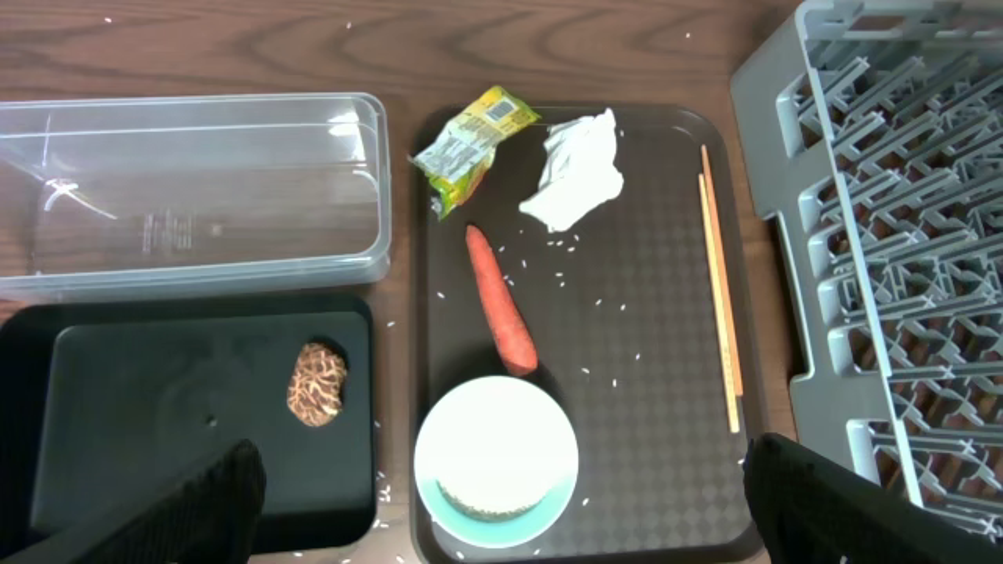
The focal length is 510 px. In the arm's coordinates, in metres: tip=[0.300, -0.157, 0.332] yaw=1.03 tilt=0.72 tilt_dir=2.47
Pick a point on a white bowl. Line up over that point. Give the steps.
White bowl: at (494, 439)
Going straight down, the gripper lands at: (455, 429)
Gap right in the image ≈ 0.032 m
Gap up in the image ≈ -0.008 m
Image right, in the arm's axes = (cos(yaw), sin(yaw)) = (cos(1.03), sin(1.03)) = (0.515, 0.857)
Image up, in the arm's axes = (-sin(yaw), cos(yaw)) = (-0.857, 0.515)
Move = gap right · image right + gap up · image up = 0.032 · (0.515, 0.857) + (-0.008) · (-0.857, 0.515) = (0.023, 0.023) m
New position = tip + move = (0.300, -0.157) + (0.023, 0.023) = (0.323, -0.134) m
Length of the move = √(0.023² + 0.023²) = 0.033 m
Lined up before the move (within 0.02 m)? 0.033 ≥ 0.02, so no
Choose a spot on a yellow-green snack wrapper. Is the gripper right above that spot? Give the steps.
Yellow-green snack wrapper: at (469, 144)
Going straight down, the gripper lands at: (455, 429)
Gap right in the image ≈ 0.003 m
Gap up in the image ≈ 0.232 m
Image right, in the arm's axes = (cos(yaw), sin(yaw)) = (cos(1.03), sin(1.03)) = (0.515, 0.857)
Image up, in the arm's axes = (-sin(yaw), cos(yaw)) = (-0.857, 0.515)
Move = gap right · image right + gap up · image up = 0.003 · (0.515, 0.857) + 0.232 · (-0.857, 0.515) = (-0.197, 0.122) m
New position = tip + move = (0.300, -0.157) + (-0.197, 0.122) = (0.103, -0.035) m
Length of the move = √((-0.197)² + 0.122²) = 0.232 m
Lined up (within 0.02 m)? 0.232 ≥ 0.02, so no
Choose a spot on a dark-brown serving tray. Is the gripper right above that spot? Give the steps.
Dark-brown serving tray: at (643, 455)
Going straight down, the gripper lands at: (455, 429)
Gap right in the image ≈ 0.159 m
Gap up in the image ≈ -0.020 m
Image right, in the arm's axes = (cos(yaw), sin(yaw)) = (cos(1.03), sin(1.03)) = (0.515, 0.857)
Image up, in the arm's axes = (-sin(yaw), cos(yaw)) = (-0.857, 0.515)
Move = gap right · image right + gap up · image up = 0.159 · (0.515, 0.857) + (-0.020) · (-0.857, 0.515) = (0.099, 0.126) m
New position = tip + move = (0.300, -0.157) + (0.099, 0.126) = (0.399, -0.031) m
Length of the move = √(0.099² + 0.126²) = 0.160 m
Lined up (within 0.02 m)? 0.160 ≥ 0.02, so no
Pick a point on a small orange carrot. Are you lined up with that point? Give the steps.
Small orange carrot: at (502, 298)
Going straight down, the gripper lands at: (455, 429)
Gap right in the image ≈ 0.036 m
Gap up in the image ≈ 0.105 m
Image right, in the arm's axes = (cos(yaw), sin(yaw)) = (cos(1.03), sin(1.03)) = (0.515, 0.857)
Image up, in the arm's axes = (-sin(yaw), cos(yaw)) = (-0.857, 0.515)
Move = gap right · image right + gap up · image up = 0.036 · (0.515, 0.857) + 0.105 · (-0.857, 0.515) = (-0.071, 0.085) m
New position = tip + move = (0.300, -0.157) + (-0.071, 0.085) = (0.229, -0.072) m
Length of the move = √((-0.071)² + 0.085²) = 0.111 m
Lined up (within 0.02 m)? 0.111 ≥ 0.02, so no
